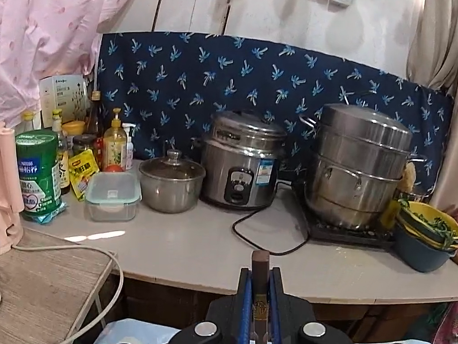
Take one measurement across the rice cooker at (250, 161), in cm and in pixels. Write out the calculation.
True size ≈ 22.5 cm
Opposite edges: (202, 154), (278, 166)
Size in pixels = √((278 - 202)² + (166 - 154)²) = 77 px
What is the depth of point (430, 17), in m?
0.822
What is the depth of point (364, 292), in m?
0.580
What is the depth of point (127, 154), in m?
0.849
